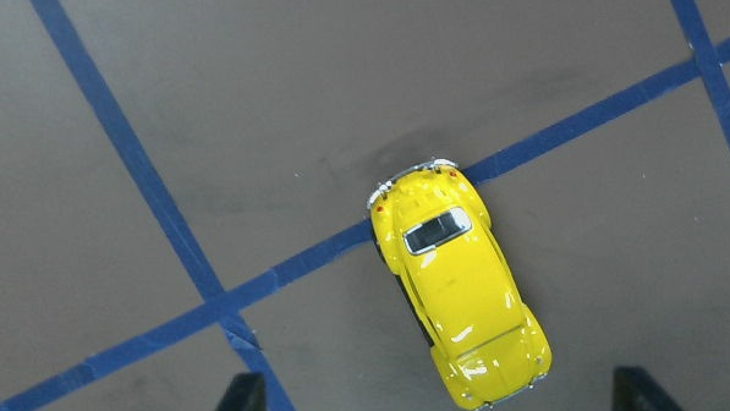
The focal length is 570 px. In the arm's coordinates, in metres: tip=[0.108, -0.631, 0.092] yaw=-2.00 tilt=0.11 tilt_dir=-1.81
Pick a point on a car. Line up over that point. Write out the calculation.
Car: at (433, 237)
Where the gripper would land: (397, 289)
Gap right in the picture ≈ 0.011 m
Gap up in the picture ≈ 0.029 m
Picture right, in the arm's axes = (cos(yaw), sin(yaw)) = (cos(-2.00), sin(-2.00)) = (-0.416, -0.909)
Picture up, in the arm's axes = (-sin(yaw), cos(yaw)) = (0.909, -0.416)
Move = gap right × picture right + gap up × picture up = 0.011 × (-0.416, -0.909) + 0.029 × (0.909, -0.416) = (0.022, -0.022) m
New position = tip + move = (0.108, -0.631) + (0.022, -0.022) = (0.130, -0.653) m
Distance to move = √(0.022² + (-0.022)²) = 0.031 m
Lined up before the move (within 0.02 m)? 0.031 ≥ 0.02, so no
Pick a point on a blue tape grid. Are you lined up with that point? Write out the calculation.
Blue tape grid: at (226, 302)
Where the gripper would land: (397, 289)
Gap right in the picture ≈ -0.075 m
Gap up in the picture ≈ -0.002 m
Picture right, in the arm's axes = (cos(yaw), sin(yaw)) = (cos(-2.00), sin(-2.00)) = (-0.416, -0.909)
Picture up, in the arm's axes = (-sin(yaw), cos(yaw)) = (0.909, -0.416)
Move = gap right × picture right + gap up × picture up = -0.075 × (-0.416, -0.909) + (-0.002) × (0.909, -0.416) = (0.029, 0.069) m
New position = tip + move = (0.108, -0.631) + (0.029, 0.069) = (0.137, -0.562) m
Distance to move = √(0.029² + 0.069²) = 0.075 m
Lined up (within 0.02 m)? 0.075 ≥ 0.02, so no
